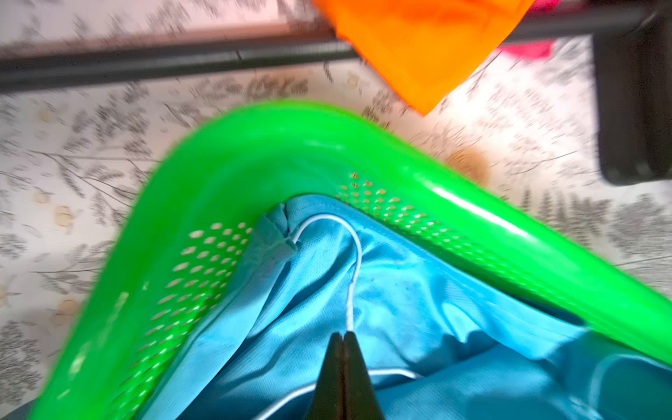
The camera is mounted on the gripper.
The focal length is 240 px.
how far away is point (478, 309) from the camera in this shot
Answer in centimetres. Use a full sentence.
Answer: Point (478, 309) is at a depth of 17.0cm.
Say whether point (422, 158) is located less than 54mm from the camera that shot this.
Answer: Nope
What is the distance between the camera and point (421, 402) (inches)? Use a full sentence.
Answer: The estimated depth of point (421, 402) from the camera is 6.4in.
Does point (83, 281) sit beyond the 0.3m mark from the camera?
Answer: Nope
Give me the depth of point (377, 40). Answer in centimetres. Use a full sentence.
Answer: Seen from the camera, point (377, 40) lies at a depth of 13.8cm.
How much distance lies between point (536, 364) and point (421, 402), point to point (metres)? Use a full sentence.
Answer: Taking depth into account, point (536, 364) and point (421, 402) are 0.088m apart.
